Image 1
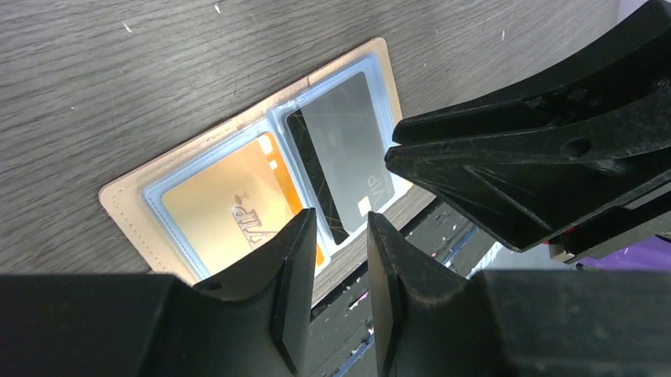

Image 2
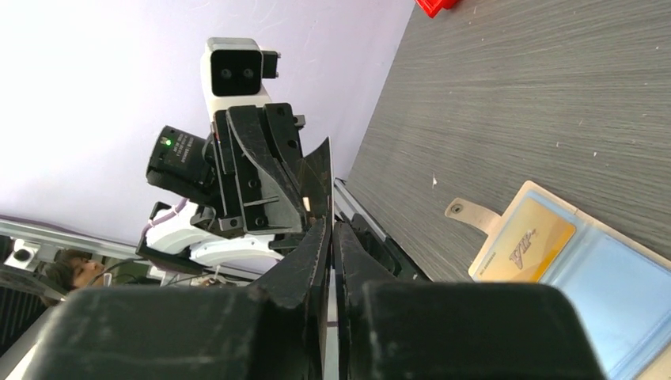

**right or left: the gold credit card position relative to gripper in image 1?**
left

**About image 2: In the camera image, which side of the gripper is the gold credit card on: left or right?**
right

